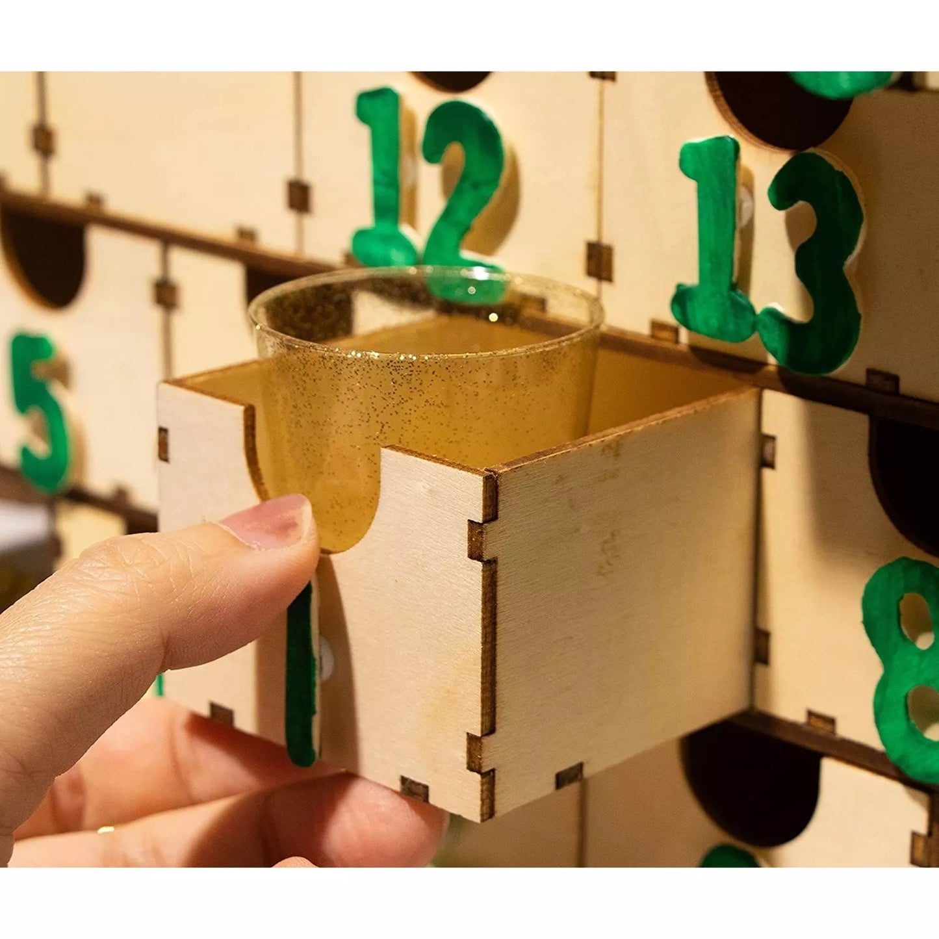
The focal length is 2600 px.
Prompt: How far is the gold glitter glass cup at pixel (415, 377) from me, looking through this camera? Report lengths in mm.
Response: 402

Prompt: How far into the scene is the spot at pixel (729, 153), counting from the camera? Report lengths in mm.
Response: 412

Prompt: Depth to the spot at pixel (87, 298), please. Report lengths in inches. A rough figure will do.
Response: 21

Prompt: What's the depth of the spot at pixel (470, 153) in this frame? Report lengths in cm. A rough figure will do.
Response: 45

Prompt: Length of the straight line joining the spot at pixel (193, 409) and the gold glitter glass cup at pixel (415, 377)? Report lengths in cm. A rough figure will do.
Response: 4

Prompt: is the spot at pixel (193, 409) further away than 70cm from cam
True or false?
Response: False.

